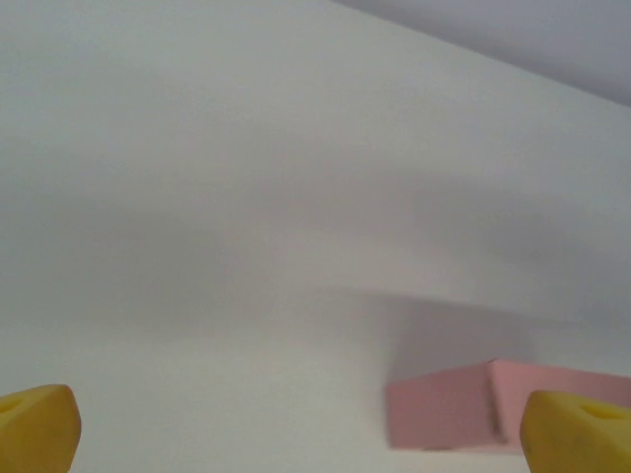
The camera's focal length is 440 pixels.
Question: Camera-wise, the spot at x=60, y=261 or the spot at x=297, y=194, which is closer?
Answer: The spot at x=60, y=261

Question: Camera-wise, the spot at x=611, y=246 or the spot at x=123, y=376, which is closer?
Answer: The spot at x=123, y=376

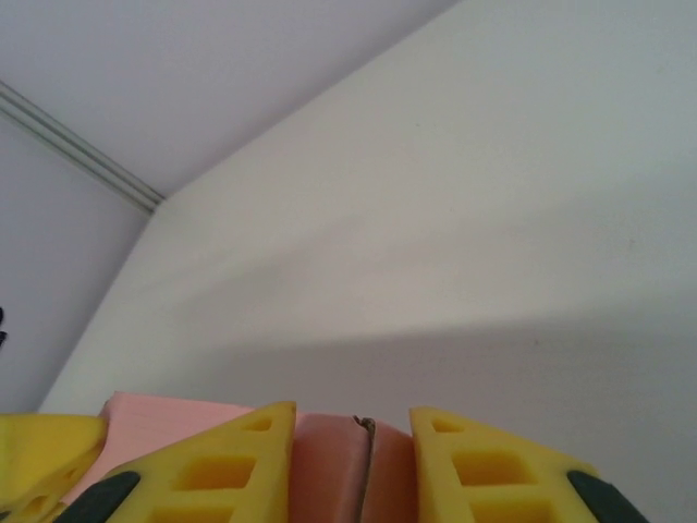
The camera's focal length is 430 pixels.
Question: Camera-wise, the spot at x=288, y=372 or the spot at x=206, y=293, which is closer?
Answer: The spot at x=288, y=372

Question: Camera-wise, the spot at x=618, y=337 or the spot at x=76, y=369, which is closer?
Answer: The spot at x=618, y=337

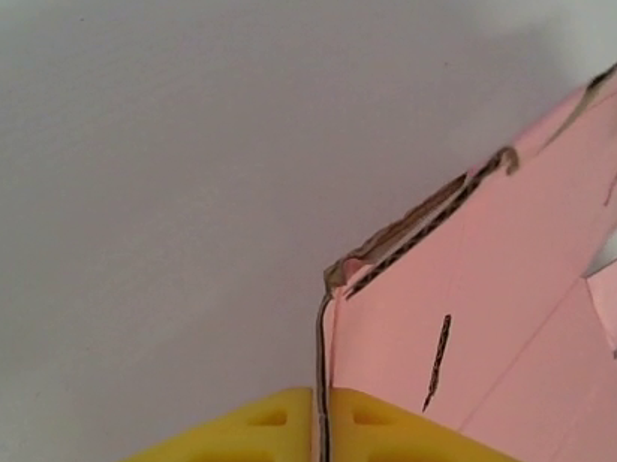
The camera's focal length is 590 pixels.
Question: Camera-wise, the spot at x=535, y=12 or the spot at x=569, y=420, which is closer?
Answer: The spot at x=569, y=420

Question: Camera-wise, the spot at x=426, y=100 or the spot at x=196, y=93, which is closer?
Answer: The spot at x=196, y=93

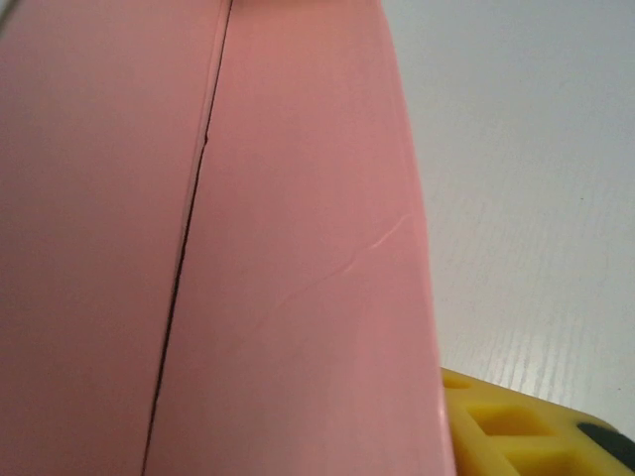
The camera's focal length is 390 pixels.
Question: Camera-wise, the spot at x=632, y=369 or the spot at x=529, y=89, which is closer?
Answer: The spot at x=632, y=369

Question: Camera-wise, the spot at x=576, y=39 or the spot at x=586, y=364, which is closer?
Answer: The spot at x=586, y=364

